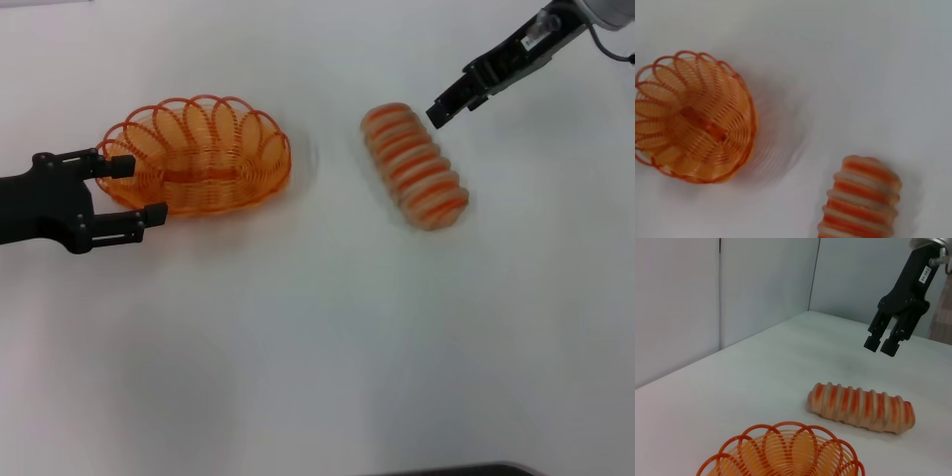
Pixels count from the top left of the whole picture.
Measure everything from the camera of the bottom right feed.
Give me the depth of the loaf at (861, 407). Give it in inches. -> Approximately 15.6 in.
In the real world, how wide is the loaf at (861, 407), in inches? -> My estimate is 2.0 in.
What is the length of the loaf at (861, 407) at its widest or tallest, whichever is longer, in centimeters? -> My estimate is 14.3 cm.
